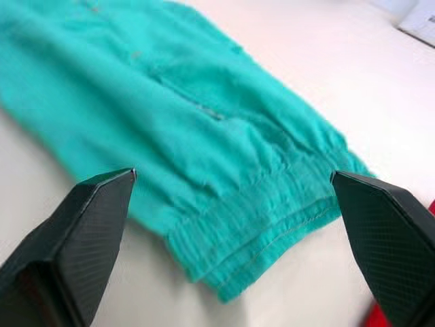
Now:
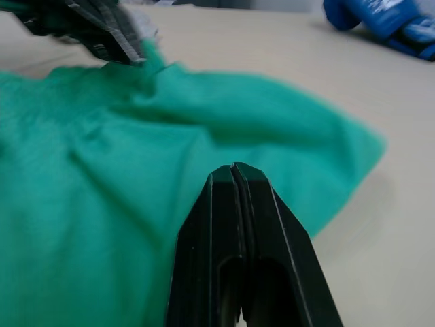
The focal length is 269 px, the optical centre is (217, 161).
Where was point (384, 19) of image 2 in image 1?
out of view
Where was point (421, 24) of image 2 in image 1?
out of view
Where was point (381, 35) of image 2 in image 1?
out of view
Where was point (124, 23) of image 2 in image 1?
out of view
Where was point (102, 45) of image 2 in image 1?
out of view
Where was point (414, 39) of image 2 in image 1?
out of view
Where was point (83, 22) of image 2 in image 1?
out of view
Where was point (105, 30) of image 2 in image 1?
out of view
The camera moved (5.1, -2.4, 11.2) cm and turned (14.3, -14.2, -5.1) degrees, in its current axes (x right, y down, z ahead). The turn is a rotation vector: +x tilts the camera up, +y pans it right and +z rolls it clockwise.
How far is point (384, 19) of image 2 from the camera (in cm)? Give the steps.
Same point in image 1: out of view, so can't triangulate
Depth by eye ≈ 51.1 cm
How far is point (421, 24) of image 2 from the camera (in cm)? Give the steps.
Same point in image 1: out of view, so can't triangulate
Depth by eye ≈ 48.9 cm
